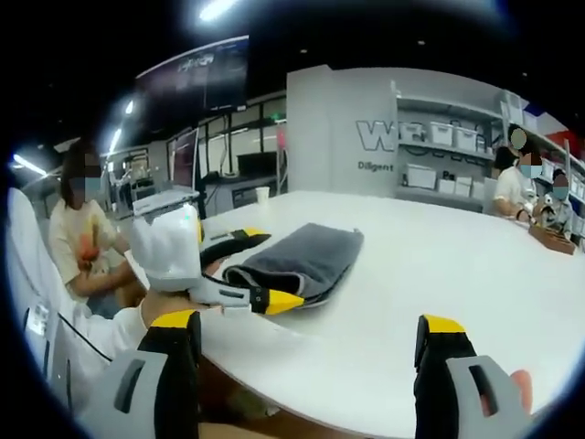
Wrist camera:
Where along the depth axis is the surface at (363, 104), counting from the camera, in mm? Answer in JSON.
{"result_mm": 2345}
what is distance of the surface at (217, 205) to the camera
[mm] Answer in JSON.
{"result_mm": 2371}
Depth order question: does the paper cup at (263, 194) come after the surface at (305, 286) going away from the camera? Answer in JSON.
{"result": true}
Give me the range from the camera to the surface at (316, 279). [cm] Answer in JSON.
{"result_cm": 30.2}
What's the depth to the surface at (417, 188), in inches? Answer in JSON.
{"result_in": 79.1}
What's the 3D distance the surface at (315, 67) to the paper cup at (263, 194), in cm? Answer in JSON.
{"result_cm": 273.3}
